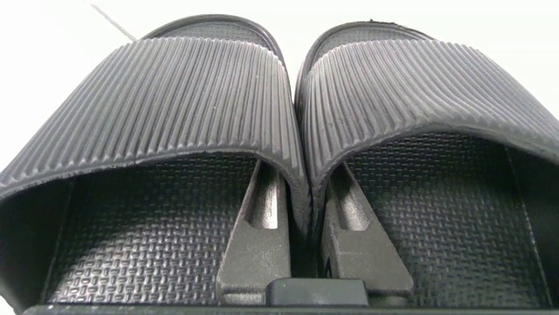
sensor-to-pixel x=282, y=30 distance (mm) = 361
